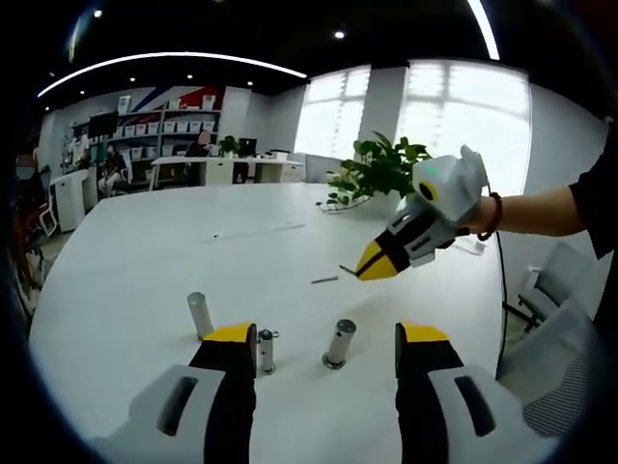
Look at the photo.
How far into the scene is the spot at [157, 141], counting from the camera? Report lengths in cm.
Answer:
327.4
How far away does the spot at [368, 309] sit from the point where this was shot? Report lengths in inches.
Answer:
11.9
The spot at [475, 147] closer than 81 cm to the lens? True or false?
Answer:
false
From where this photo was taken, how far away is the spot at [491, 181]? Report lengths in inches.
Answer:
64.9
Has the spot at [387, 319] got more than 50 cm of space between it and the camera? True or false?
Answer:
false
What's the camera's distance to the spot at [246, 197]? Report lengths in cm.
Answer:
78.8
